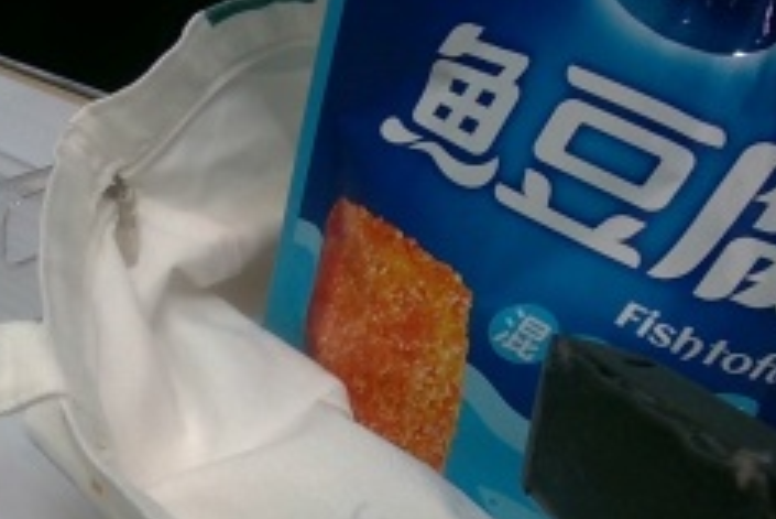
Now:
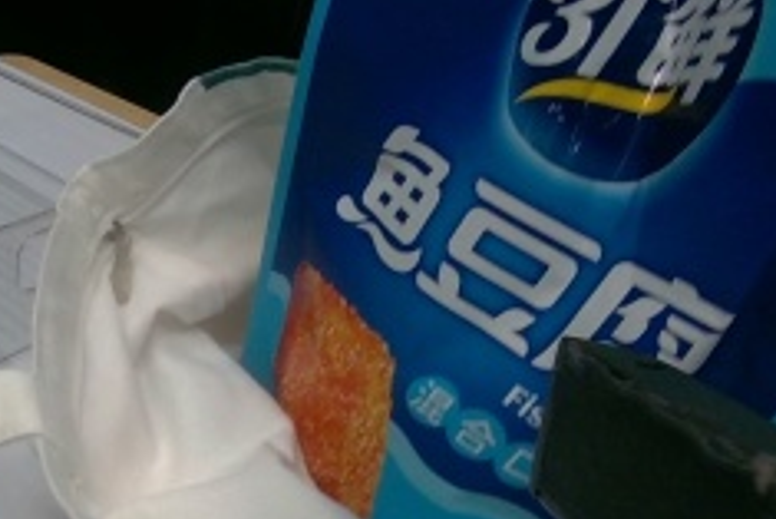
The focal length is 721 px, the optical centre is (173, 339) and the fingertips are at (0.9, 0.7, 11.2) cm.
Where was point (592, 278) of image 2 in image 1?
[717, 169]
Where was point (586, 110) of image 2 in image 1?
out of view
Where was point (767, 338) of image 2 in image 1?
out of view
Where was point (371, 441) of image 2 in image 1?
[442, 391]
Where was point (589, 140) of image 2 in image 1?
[703, 5]
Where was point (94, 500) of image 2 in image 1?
[132, 474]
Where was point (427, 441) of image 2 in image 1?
[517, 382]
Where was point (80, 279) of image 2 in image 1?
[83, 235]
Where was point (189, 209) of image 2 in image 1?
[195, 163]
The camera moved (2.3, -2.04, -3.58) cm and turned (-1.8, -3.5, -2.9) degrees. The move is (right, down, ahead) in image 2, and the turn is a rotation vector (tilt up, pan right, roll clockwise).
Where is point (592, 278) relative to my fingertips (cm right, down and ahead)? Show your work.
Match in image 1: (717, 169)
Lens distortion: small
Corrected for the turn = (717, 169) rotated by (1.8, 3.5, 2.9) degrees = (803, 166)
Disparity in x = 803 − 592 = 211 px
Pixels from centre = 803 − 173 = 630 px
Depth = (focal length × move right − pixels from centre × move ahead) ÷ disparity = (721 × 2.3 − 630 × (-3.58)) ÷ 211 = (1658.3 − (-2255.4)) ÷ 211 = 3913.7 ÷ 211 = 18.5 cm
Right of the camera = (x − centre x) × depth ÷ focal length = (592 − 173) × 18.5 ÷ 721 = 10.8 cm
Down from the camera = (y − centre y) × depth ÷ focal length = (278 − 339) × 18.5 ÷ 721 = -1.6 cm
From the fingertips = (right, down, depth) − fingertips = (10.8, -1.6, 18.5) − (0.9, 0.7, 11.2) = (9.9, -2.3, 7.3) cm
Would closing now pinch that exact spot? no
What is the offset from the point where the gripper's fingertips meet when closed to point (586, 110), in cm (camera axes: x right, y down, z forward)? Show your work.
Match in image 1: out of view, so can't triangulate
Estimated depth ≈ 17.7 cm
Right of the camera = (x − centre x) × depth ÷ focal length = (586 − 173) × 17.7 ÷ 721 = 10.1 cm
Down from the camera = (y − centre y) × depth ÷ focal length = (110 − 339) × 17.7 ÷ 721 = -5.6 cm
From the fingertips = (right, down, depth) − fingertips = (10.1, -5.6, 17.7) − (0.9, 0.7, 11.2) = (9.2, -6.3, 6.5) cm
Would closing now pinch that exact spot? no
